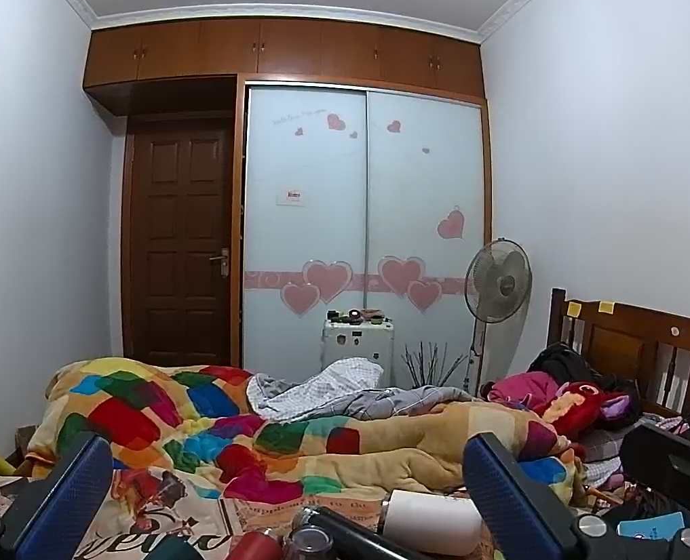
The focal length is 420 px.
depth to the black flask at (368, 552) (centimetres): 43.1
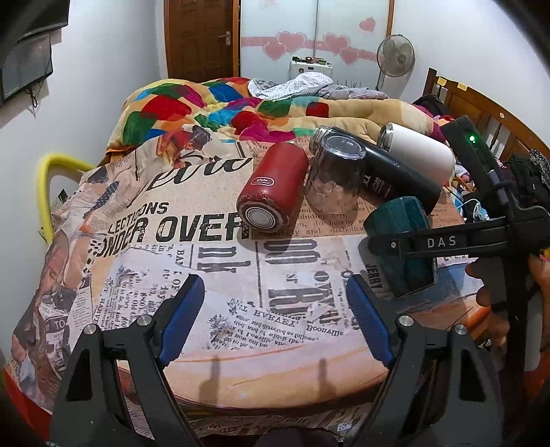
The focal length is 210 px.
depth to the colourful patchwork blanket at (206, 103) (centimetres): 74.6
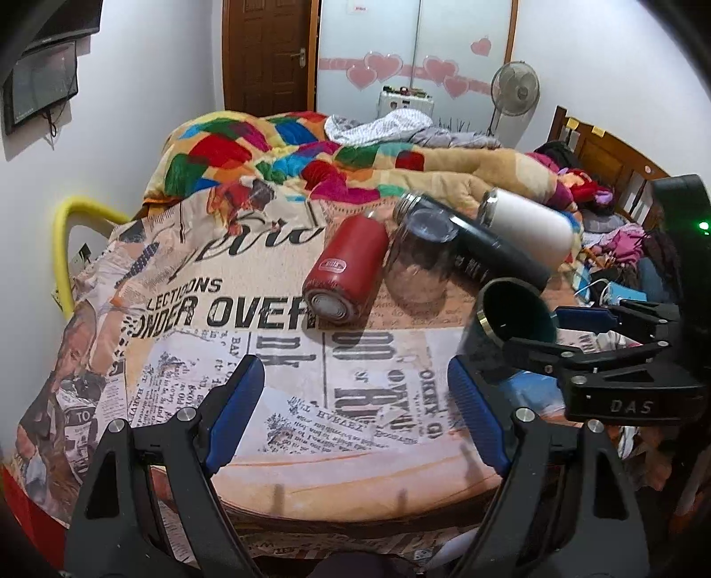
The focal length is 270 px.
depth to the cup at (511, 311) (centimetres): 20.7
